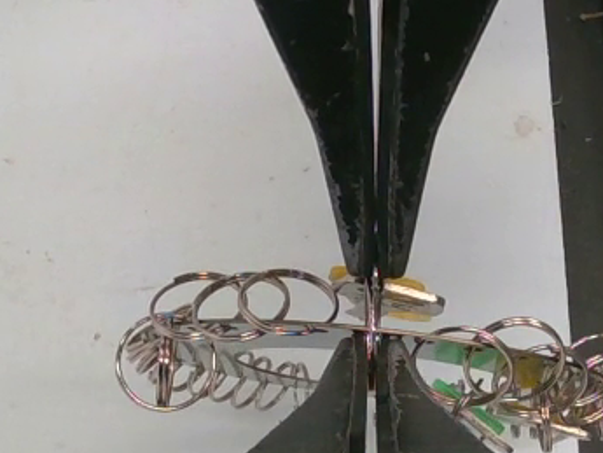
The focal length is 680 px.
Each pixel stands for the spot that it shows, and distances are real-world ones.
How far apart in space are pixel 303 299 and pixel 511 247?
0.366ft

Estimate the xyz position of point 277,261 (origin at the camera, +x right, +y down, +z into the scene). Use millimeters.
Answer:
(-12, 19, 371)

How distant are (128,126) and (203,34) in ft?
0.244

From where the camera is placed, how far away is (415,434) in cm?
9.0

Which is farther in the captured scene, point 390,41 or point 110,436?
point 110,436

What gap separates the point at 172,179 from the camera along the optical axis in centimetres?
40.8

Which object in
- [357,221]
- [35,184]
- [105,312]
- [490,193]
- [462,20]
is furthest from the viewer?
[35,184]

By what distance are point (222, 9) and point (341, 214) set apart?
0.345 m

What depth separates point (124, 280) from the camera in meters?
0.393

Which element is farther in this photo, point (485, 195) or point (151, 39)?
point (151, 39)

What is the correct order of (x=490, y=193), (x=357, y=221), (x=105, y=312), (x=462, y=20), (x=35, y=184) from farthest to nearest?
(x=35, y=184)
(x=105, y=312)
(x=490, y=193)
(x=357, y=221)
(x=462, y=20)

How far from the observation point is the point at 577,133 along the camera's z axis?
0.360 metres

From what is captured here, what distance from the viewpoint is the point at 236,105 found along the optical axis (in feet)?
1.361

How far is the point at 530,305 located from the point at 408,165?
0.239 metres

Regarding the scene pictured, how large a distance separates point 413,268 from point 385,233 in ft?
0.739

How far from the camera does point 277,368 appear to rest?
342 millimetres

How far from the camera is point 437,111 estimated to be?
4.33 inches

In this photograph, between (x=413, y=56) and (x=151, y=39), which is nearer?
(x=413, y=56)

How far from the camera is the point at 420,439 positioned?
0.288 feet

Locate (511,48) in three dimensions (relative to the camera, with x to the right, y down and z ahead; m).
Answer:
(0.120, -0.102, 0.385)

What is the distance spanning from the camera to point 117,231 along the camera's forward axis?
405 millimetres

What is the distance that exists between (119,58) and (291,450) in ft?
1.324

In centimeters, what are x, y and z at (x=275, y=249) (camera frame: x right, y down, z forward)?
(-1.3, 1.3, 37.4)
